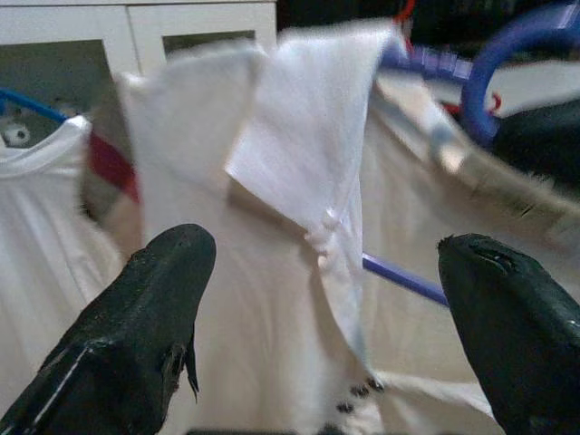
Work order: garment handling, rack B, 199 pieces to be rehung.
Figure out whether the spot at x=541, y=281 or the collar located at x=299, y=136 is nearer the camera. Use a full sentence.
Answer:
Between the collar located at x=299, y=136 and the spot at x=541, y=281, the one more in the foreground is the spot at x=541, y=281.
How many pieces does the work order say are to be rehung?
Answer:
The work order says 199 pieces are to be rehung.
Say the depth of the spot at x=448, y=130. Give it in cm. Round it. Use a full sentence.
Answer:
The spot at x=448, y=130 sits 14 centimeters from the camera.
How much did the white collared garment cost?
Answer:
Can't tell from the photo.
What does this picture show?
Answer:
A close-up of pale garments on hangers, with two black gripper fingers in front of them and a white cabinet behind.
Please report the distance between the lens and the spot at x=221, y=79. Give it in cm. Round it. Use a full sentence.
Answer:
From the viewpoint of this photo, the spot at x=221, y=79 is 17 centimeters away.
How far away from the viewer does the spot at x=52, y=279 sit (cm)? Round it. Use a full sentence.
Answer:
Looking through the camera, the spot at x=52, y=279 is about 41 centimeters away.
